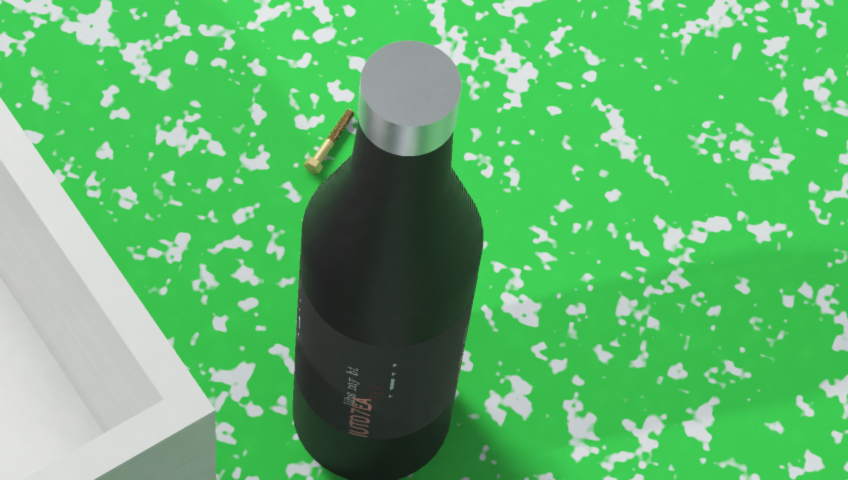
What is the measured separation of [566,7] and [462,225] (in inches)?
10.10

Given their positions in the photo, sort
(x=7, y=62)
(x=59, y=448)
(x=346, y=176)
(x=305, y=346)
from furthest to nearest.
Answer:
(x=7, y=62), (x=59, y=448), (x=305, y=346), (x=346, y=176)

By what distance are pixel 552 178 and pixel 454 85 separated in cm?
26.0

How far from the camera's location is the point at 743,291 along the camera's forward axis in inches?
38.22

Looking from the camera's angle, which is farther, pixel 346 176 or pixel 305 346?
pixel 305 346

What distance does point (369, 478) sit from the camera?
918 millimetres

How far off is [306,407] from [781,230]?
215mm

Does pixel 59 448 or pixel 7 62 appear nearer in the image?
pixel 59 448

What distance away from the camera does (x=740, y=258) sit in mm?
978

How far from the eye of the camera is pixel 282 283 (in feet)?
3.145

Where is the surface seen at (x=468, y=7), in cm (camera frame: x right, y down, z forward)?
(1.8, -9.6, 102.6)

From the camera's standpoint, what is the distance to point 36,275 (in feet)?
2.901

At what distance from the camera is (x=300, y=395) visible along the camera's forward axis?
89.6cm

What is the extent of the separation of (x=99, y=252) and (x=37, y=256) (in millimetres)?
49

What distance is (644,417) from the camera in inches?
37.08

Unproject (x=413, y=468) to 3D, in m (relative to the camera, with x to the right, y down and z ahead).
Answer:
(-0.004, 0.085, 0.920)

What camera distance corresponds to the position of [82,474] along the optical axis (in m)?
0.786
